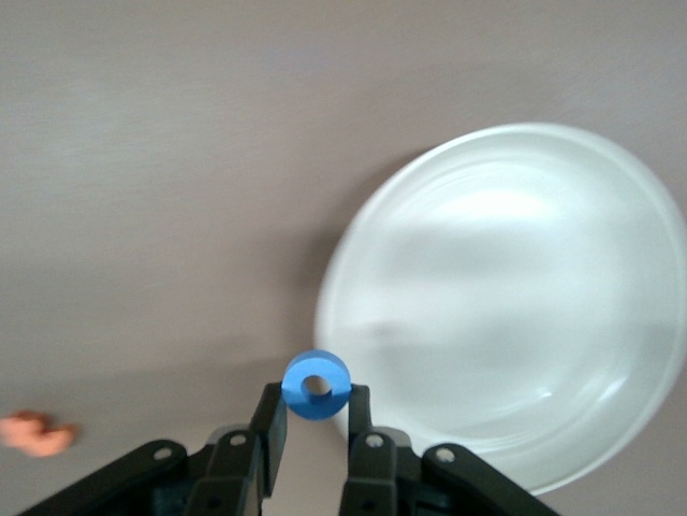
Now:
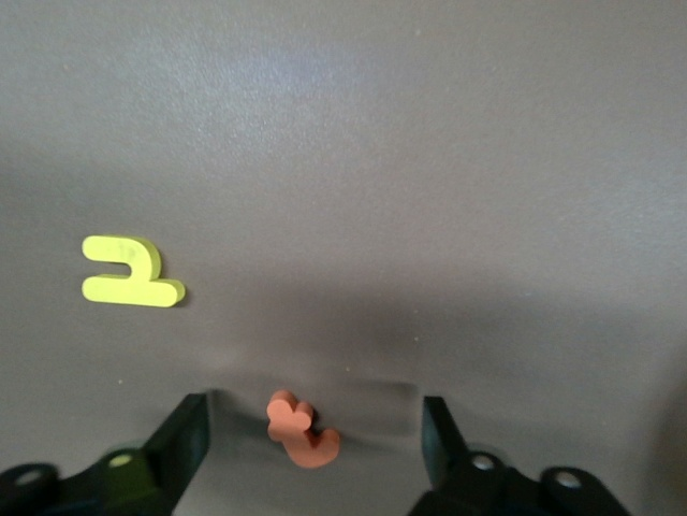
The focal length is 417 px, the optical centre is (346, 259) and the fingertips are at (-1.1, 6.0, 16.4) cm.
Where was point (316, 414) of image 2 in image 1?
[52, 417]
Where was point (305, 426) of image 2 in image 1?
[40, 428]
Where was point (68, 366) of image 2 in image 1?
out of view
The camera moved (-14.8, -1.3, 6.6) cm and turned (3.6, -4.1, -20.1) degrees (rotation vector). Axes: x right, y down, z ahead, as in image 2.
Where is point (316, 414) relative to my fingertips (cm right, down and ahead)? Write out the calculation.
Match in image 1: (52, 417)
Lens distortion: small
Corrected for the turn = (52, 417) rotated by (-3.6, 4.1, 20.1) degrees = (51, 335)
Disparity in x = 51 - 316 = -265 px
Pixels from centre = 51 - 346 = -295 px
Depth = (focal length * move right - pixels from centre * move ahead) / disparity = (417 * (-14.8) - (-295) * 6.6) / (-265) = (-6171.6 - (-1947)) / (-265) = -4224.6 / (-265) = 15.9 cm
Right of the camera = (x - centre x) * depth / focal length = (316 - 346) * 15.9 / 417 = -1.1 cm
Down from the camera = (y - centre y) * depth / focal length = (414 - 259) * 15.9 / 417 = 5.9 cm
From the fingertips = (right, down, depth) - fingertips = (-1.1, 5.9, 15.9) - (-1.1, 6.0, 16.4) = (0.0, -0.1, -0.5) cm
If I closed now, would that point be between the fingertips? yes
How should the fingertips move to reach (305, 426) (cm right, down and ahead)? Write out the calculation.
Match in image 1: (40, 428)
Lens distortion: small
Corrected for the turn = (40, 428) rotated by (-3.6, 4.1, 20.1) degrees = (37, 341)
Disparity in x = 37 - 305 = -268 px
Pixels from centre = 37 - 346 = -309 px
Depth = (focal length * move right - pixels from centre * move ahead) / disparity = (417 * (-14.8) - (-309) * 6.6) / (-268) = (-6171.6 - (-2039.4)) / (-268) = -4132.2 / (-268) = 15.4 cm
Right of the camera = (x - centre x) * depth / focal length = (305 - 346) * 15.4 / 417 = -1.5 cm
Down from the camera = (y - centre y) * depth / focal length = (426 - 259) * 15.4 / 417 = 6.2 cm
From the fingertips = (right, down, depth) - fingertips = (-1.5, 6.2, 15.4) - (-1.1, 6.0, 16.4) = (-0.4, 0.2, -1.0) cm
If I closed now, would that point be between the fingertips? yes
